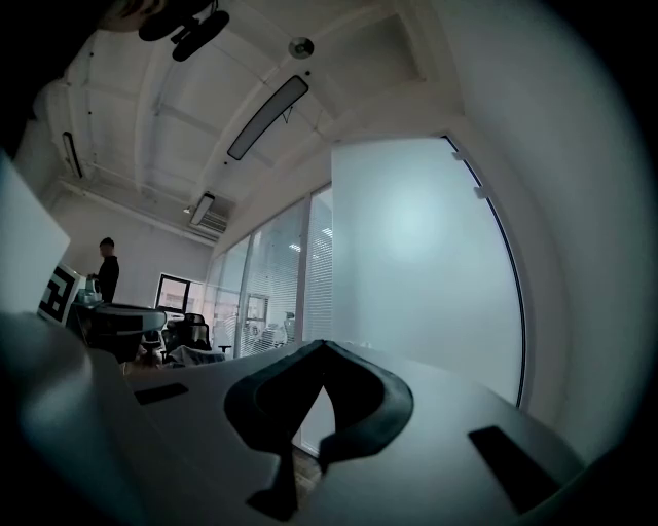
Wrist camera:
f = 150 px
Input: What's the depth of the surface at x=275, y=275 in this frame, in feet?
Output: 5.0 ft
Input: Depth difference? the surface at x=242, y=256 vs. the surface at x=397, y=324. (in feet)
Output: 5.0 ft
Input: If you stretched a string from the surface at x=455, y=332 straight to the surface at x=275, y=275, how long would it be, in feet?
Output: 4.9 ft
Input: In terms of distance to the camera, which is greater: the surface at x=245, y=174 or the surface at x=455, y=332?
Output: the surface at x=245, y=174
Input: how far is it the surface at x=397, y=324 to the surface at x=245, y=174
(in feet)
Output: 11.4 ft
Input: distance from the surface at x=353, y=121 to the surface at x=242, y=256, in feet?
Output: 8.0 ft
